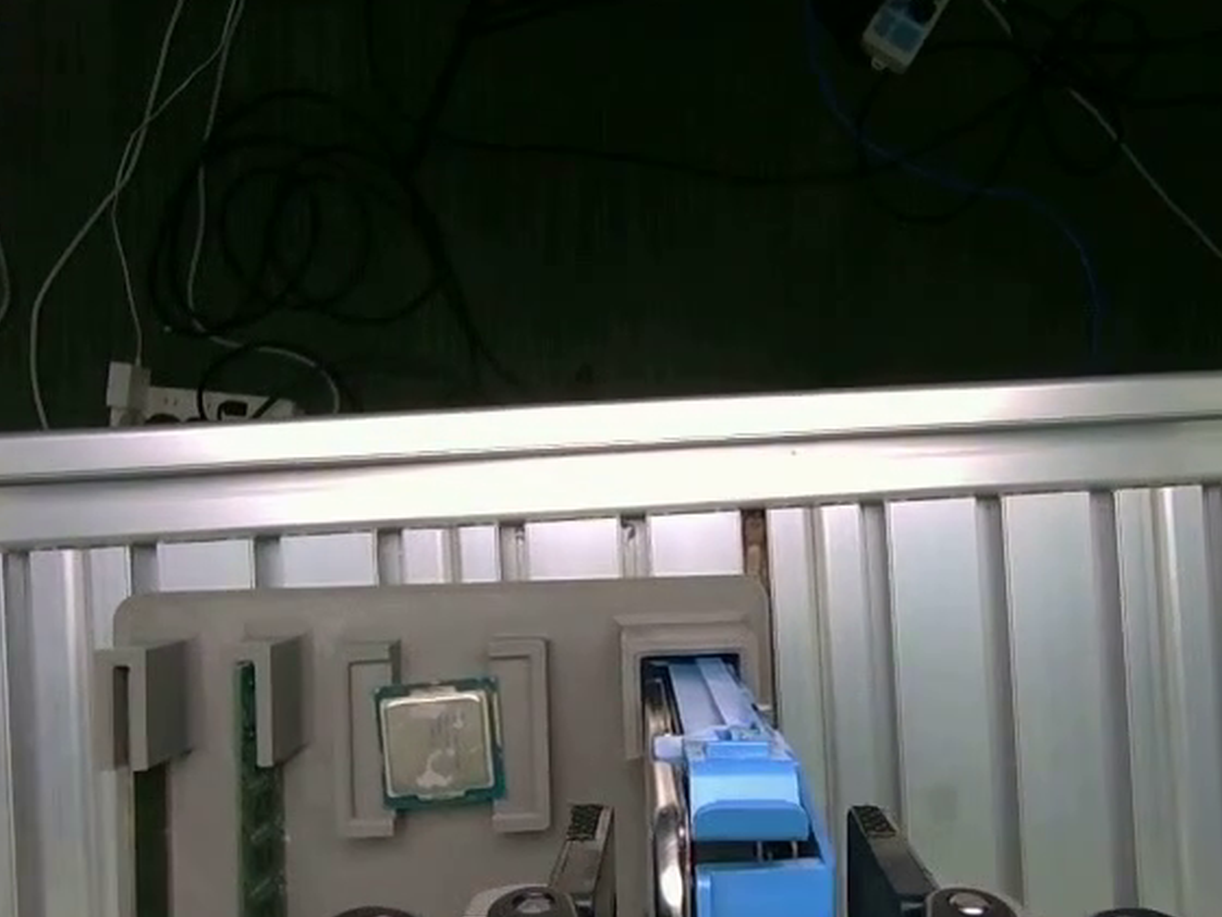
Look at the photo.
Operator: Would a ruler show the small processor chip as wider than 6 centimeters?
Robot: no
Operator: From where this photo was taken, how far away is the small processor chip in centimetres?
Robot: roughly 25.9 centimeters
